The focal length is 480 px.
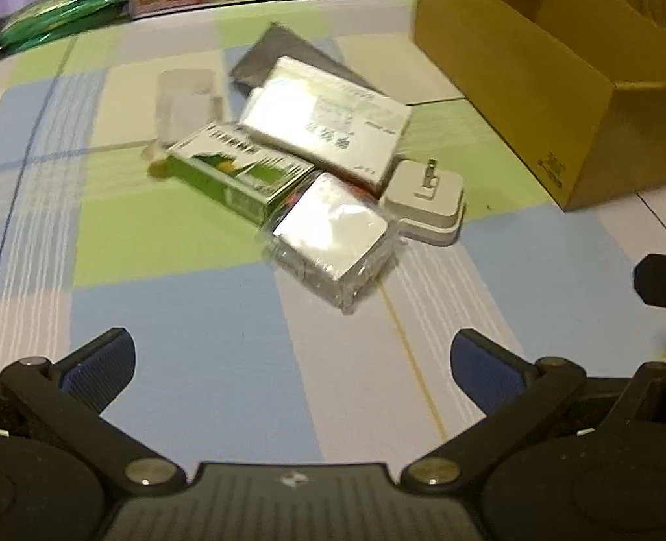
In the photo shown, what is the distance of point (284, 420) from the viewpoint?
0.912 feet

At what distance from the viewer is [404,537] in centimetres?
5.3

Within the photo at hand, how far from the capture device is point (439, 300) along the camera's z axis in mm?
338

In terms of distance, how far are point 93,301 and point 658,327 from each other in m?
0.43

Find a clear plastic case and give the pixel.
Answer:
[187,102]

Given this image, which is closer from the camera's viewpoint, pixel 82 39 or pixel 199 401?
pixel 199 401

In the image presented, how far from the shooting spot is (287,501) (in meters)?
0.06

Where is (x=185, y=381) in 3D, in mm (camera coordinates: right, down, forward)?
(-90, 70, 288)

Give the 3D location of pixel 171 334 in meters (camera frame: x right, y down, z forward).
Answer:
(-0.106, 0.044, 0.308)

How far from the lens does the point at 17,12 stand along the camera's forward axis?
1.812ft

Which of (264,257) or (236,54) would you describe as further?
(236,54)

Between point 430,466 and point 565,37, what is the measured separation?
69.0cm

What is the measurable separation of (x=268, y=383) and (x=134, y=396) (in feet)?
0.28

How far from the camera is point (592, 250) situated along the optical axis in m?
0.38

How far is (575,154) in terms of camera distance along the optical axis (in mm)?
366

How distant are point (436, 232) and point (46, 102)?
45.7cm

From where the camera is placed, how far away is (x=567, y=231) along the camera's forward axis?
38.8 centimetres
